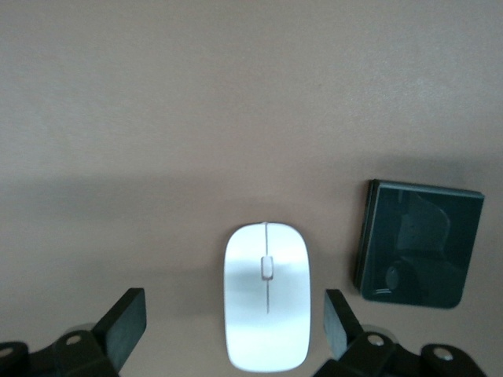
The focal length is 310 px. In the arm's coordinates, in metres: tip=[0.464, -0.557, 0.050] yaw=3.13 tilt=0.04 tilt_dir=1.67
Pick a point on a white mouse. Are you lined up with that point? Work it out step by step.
White mouse: at (266, 295)
Going straight down, the gripper lands at: (237, 281)
Error right in the image ≈ 0.018 m
Error up in the image ≈ -0.009 m
Image right, in the arm's axes = (cos(yaw), sin(yaw)) = (cos(3.13), sin(3.13)) = (-1.000, 0.012)
Image up, in the arm's axes = (-sin(yaw), cos(yaw)) = (-0.012, -1.000)
Move = error right × image right + error up × image up = 0.018 × (-1.000, 0.012) + (-0.009) × (-0.012, -1.000) = (-0.018, 0.009) m
Target = tip + move = (0.464, -0.557) + (-0.018, 0.009) = (0.446, -0.548) m
Distance to move = √((-0.018)² + 0.009²) = 0.02012 m
Lined up (within 0.02 m)? 0.02012 ≥ 0.02, so no
